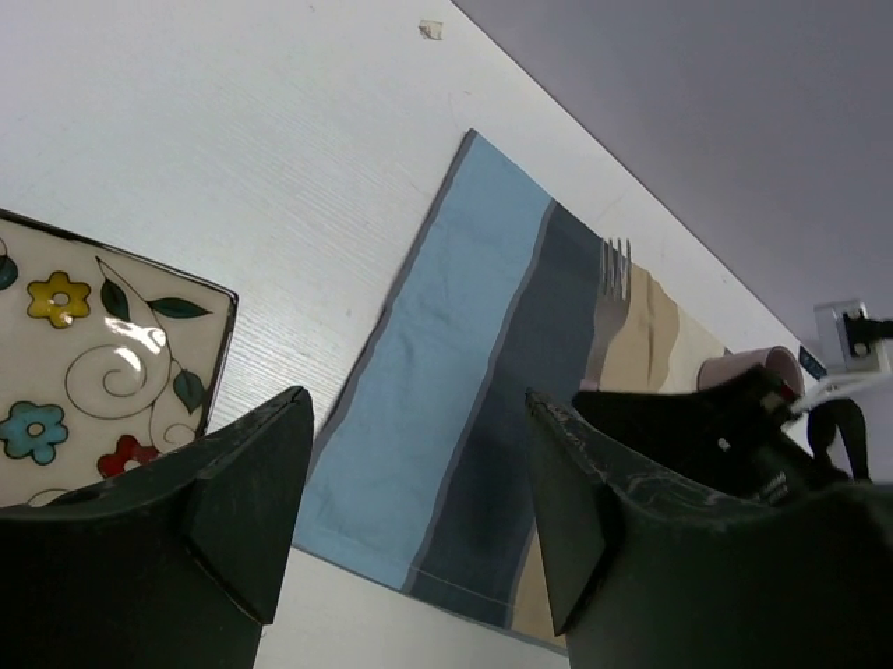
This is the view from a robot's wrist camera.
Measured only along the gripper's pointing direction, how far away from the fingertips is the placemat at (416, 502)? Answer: About 9.9 cm, forward only.
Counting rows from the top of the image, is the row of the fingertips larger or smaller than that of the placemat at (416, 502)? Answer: The row number is smaller for the fingertips.
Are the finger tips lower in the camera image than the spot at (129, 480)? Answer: No.
